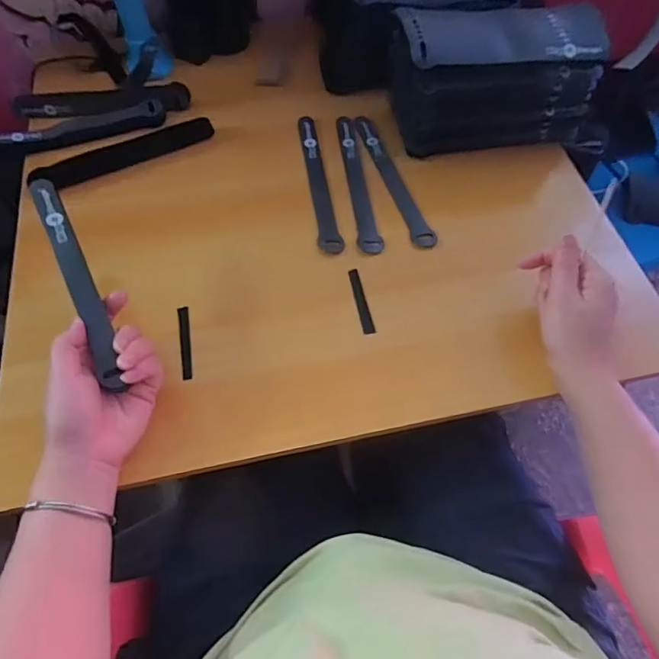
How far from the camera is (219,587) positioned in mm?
414

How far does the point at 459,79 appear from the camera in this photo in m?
0.500

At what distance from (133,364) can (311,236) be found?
0.745 feet

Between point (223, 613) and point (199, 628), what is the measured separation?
22 mm

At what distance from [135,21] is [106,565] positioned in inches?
26.04

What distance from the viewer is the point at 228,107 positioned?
2.016 feet

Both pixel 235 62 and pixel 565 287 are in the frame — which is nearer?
pixel 565 287

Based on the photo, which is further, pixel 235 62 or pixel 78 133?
pixel 235 62

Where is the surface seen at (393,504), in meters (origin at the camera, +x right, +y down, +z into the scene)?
(0.060, 0.165, 0.451)

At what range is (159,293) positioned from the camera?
17.84 inches

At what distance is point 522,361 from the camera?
427mm

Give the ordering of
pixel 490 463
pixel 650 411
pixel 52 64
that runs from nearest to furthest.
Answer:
pixel 490 463
pixel 52 64
pixel 650 411

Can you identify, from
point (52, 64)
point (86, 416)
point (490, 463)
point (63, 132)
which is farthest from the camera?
point (52, 64)

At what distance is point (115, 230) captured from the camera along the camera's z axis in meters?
0.485

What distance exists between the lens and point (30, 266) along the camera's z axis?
46.5 centimetres

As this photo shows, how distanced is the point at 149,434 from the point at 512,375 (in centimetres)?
31.7

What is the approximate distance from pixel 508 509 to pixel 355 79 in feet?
1.826

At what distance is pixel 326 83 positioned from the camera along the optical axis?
25.34 inches

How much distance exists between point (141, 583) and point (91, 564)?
0.104 m

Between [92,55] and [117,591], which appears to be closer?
[117,591]

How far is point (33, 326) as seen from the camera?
439 millimetres

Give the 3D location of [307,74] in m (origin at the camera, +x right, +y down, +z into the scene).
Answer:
(-0.030, -0.350, 0.656)

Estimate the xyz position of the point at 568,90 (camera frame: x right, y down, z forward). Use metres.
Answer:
(0.271, -0.271, 0.542)
